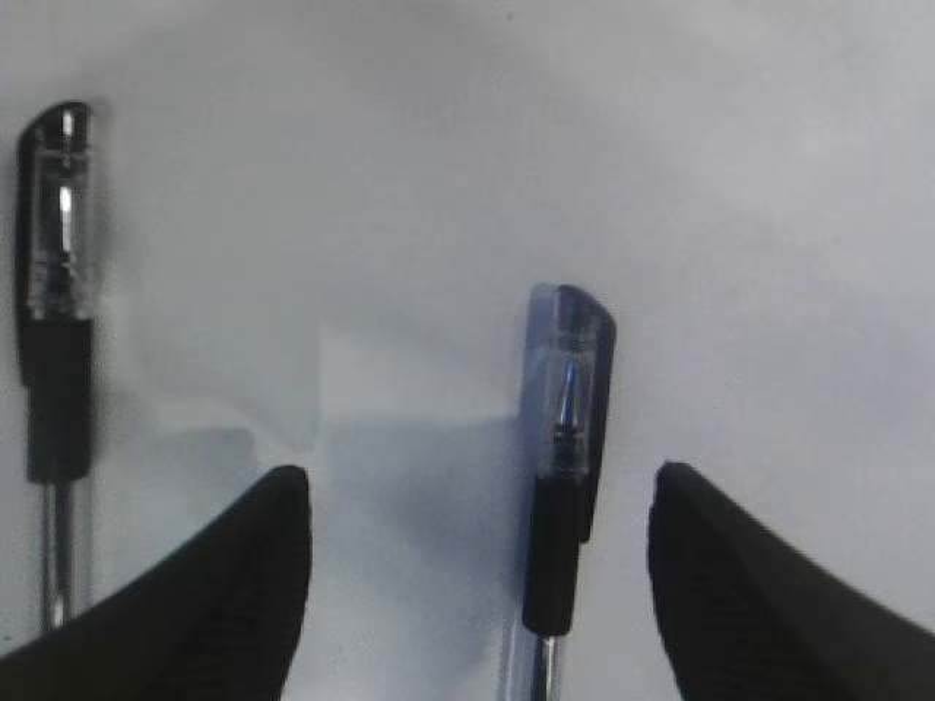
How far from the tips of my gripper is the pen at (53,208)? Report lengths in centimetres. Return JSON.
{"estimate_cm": 9.1}
